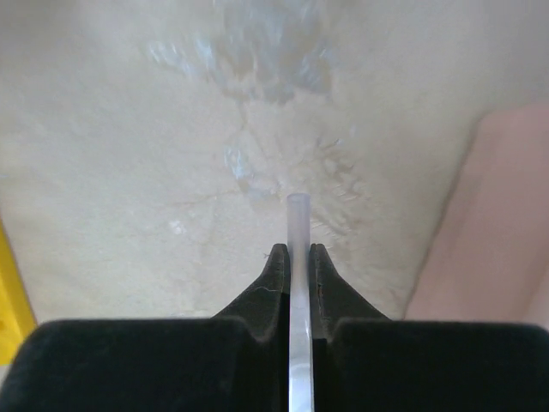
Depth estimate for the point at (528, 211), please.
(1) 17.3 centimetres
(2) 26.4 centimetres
1
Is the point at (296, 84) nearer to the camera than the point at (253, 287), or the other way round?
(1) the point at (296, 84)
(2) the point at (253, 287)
2
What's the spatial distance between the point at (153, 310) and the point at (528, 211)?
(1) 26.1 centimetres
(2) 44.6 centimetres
1
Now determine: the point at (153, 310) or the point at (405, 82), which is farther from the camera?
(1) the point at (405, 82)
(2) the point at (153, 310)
2
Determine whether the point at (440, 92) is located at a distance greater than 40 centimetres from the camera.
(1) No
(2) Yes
1
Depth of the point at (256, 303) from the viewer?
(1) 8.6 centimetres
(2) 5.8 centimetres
1
